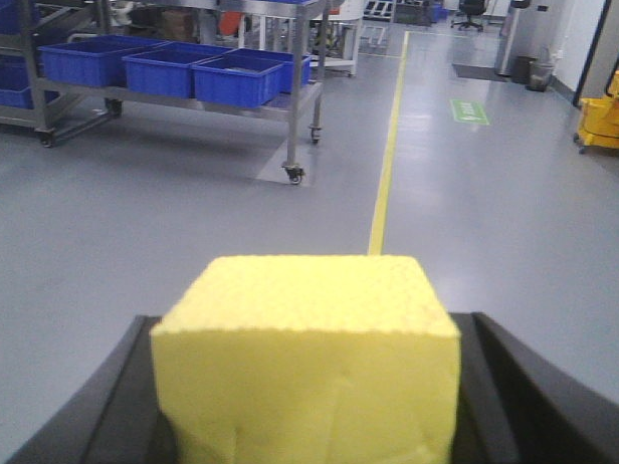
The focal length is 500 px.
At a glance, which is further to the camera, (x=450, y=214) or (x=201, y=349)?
(x=450, y=214)

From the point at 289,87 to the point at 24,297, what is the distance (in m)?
1.646

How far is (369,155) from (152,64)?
1316 millimetres

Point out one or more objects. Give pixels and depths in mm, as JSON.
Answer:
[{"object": "rack", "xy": [297, 88], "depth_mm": 2314}, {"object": "yellow foam block", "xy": [307, 363], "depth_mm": 79}]

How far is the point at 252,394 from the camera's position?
0.081 meters

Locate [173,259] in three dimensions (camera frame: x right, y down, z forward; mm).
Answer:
(-508, 103, 1865)

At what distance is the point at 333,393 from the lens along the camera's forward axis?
8.1cm

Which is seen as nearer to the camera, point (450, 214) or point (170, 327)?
point (170, 327)

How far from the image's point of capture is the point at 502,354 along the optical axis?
0.304 ft

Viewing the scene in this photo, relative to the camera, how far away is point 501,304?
69.40 inches

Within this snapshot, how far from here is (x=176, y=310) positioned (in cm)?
8.6

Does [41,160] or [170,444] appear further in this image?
[41,160]

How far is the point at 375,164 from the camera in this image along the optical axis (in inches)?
111.99

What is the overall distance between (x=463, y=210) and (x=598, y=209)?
71.5 cm

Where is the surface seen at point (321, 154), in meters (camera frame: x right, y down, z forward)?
(0.069, -0.463, 2.926)

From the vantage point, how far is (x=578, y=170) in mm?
2996

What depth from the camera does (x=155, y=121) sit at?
3.257 meters

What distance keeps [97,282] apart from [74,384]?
453 mm
